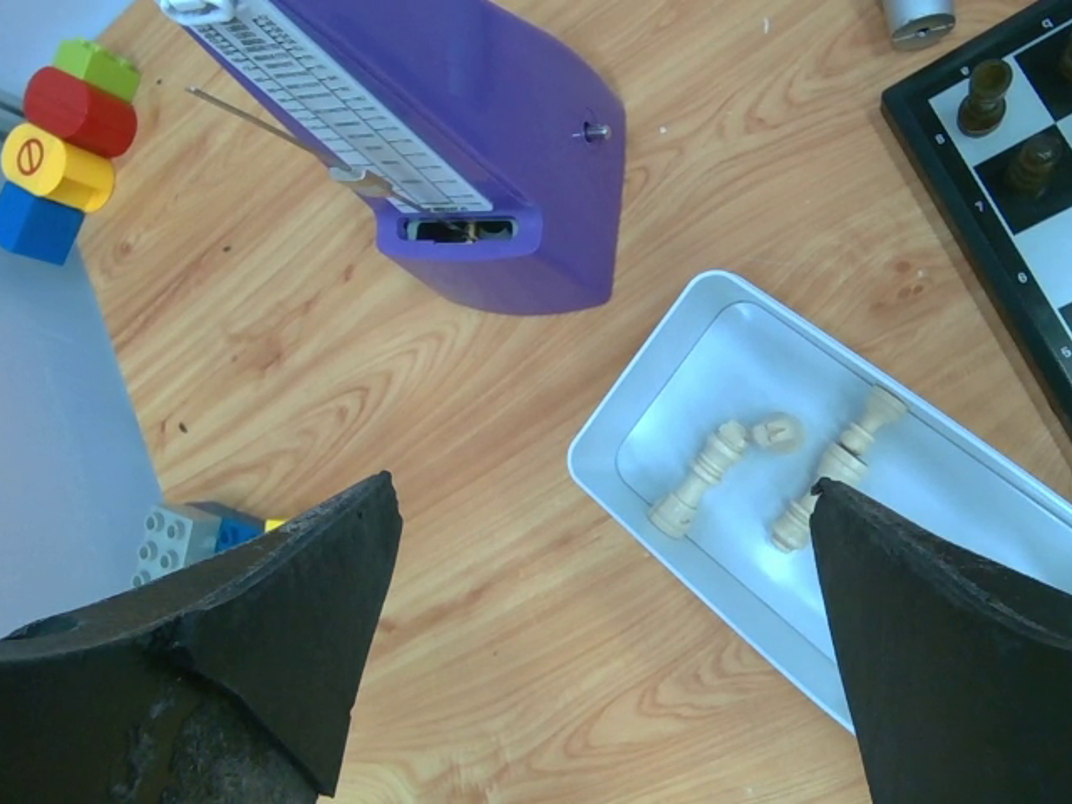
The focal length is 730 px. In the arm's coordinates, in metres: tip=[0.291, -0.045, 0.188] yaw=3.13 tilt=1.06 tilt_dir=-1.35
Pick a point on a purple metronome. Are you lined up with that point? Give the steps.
Purple metronome: at (458, 151)
Going straight down, the gripper lands at: (758, 498)
Gap right in the picture ≈ -0.079 m
Gap up in the picture ≈ 0.115 m
Picture right, in the arm's axes = (cos(yaw), sin(yaw)) = (cos(3.13), sin(3.13)) = (-1.000, 0.012)
Picture up, in the arm's axes = (-sin(yaw), cos(yaw)) = (-0.012, -1.000)
Move = gap right × picture right + gap up × picture up = -0.079 × (-1.000, 0.012) + 0.115 × (-0.012, -1.000) = (0.078, -0.116) m
Goal = tip + move = (0.291, -0.045) + (0.078, -0.116) = (0.369, -0.161) m
Length of the move = √(0.078² + (-0.116)²) = 0.140 m
Lined up (within 0.02 m)? 0.140 ≥ 0.02, so no
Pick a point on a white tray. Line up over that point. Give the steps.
White tray: at (1002, 513)
Going straight down, the gripper lands at: (758, 498)
Gap right in the picture ≈ 0.093 m
Gap up in the picture ≈ -0.005 m
Picture right, in the arm's axes = (cos(yaw), sin(yaw)) = (cos(3.13), sin(3.13)) = (-1.000, 0.012)
Picture up, in the arm's axes = (-sin(yaw), cos(yaw)) = (-0.012, -1.000)
Move = gap right × picture right + gap up × picture up = 0.093 × (-1.000, 0.012) + (-0.005) × (-0.012, -1.000) = (-0.093, 0.006) m
Goal = tip + move = (0.291, -0.045) + (-0.093, 0.006) = (0.198, -0.039) m
Length of the move = √((-0.093)² + 0.006²) = 0.093 m
Lined up to begin with (within 0.02 m)? 0.093 ≥ 0.02, so no
